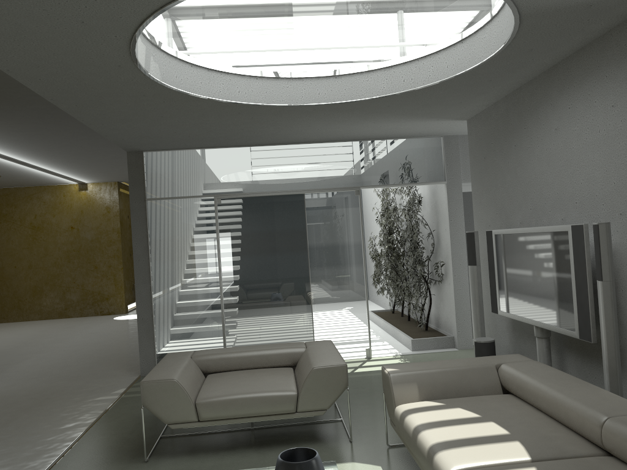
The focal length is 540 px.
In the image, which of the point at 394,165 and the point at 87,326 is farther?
the point at 87,326

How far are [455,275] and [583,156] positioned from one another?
315 cm

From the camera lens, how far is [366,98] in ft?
15.7

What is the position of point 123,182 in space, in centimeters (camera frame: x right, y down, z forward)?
(-492, -135, 1405)

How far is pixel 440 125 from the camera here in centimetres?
621

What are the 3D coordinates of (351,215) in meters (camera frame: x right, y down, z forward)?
(0.46, -0.25, 6.69)

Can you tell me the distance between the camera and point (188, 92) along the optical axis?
13.9 feet

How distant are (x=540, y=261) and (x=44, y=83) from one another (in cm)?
383

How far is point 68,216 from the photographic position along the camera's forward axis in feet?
43.9

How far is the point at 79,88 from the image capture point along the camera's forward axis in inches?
156

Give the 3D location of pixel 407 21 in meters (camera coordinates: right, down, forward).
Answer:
(0.66, -1.50, 3.83)

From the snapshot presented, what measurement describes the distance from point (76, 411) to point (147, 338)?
1.41 metres

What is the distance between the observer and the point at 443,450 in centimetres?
263

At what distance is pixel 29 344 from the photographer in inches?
378

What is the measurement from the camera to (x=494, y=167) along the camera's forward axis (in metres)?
5.37

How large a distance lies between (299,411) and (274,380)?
1.19ft

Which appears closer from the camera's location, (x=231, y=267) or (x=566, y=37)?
(x=566, y=37)

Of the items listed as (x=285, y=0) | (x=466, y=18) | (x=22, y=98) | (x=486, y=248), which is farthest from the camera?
(x=22, y=98)

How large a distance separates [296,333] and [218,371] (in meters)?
2.10

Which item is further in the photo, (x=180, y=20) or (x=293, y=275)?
(x=293, y=275)

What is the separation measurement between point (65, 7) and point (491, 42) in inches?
107

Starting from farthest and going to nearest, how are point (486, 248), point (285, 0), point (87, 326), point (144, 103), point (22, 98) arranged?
point (87, 326)
point (22, 98)
point (486, 248)
point (144, 103)
point (285, 0)

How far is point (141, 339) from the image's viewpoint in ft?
21.3
